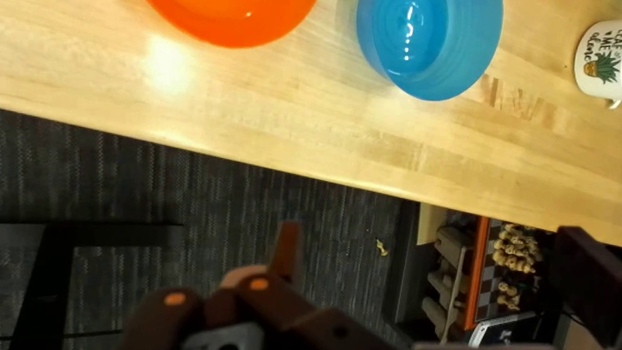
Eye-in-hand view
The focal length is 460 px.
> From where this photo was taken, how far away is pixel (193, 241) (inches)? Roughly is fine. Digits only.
47
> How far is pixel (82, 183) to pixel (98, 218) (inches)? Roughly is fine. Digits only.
4
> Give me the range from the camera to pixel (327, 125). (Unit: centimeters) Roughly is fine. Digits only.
36
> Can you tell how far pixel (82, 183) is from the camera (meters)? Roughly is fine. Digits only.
1.06
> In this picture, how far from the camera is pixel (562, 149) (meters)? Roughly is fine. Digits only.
0.49
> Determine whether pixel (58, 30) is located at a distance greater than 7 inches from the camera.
Yes.
